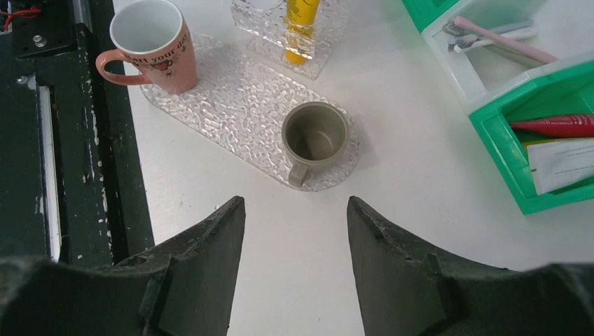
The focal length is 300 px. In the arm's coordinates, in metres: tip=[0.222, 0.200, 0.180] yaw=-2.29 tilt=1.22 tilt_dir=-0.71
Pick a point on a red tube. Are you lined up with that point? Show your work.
Red tube: at (572, 125)
Where the gripper would land, going straight down: (297, 237)
Offset right in the image: about 0.296 m
Offset up in the image: about 0.116 m
Image right, in the arm's axes = (cos(yaw), sin(yaw)) = (cos(-2.29), sin(-2.29)) = (-0.659, -0.752)
Image up, in the arm's axes = (-sin(yaw), cos(yaw)) = (0.752, -0.659)
Move = offset right * image right + offset up * image up = 0.296 * (-0.659, -0.752) + 0.116 * (0.752, -0.659) = (-0.108, -0.299) m
Goal = tip + move = (0.222, 0.200) + (-0.108, -0.299) = (0.114, -0.099) m
Length of the move = sqrt((-0.108)^2 + (-0.299)^2) = 0.318 m
Lined up (within 0.02 m)? 0.318 >= 0.02, so no
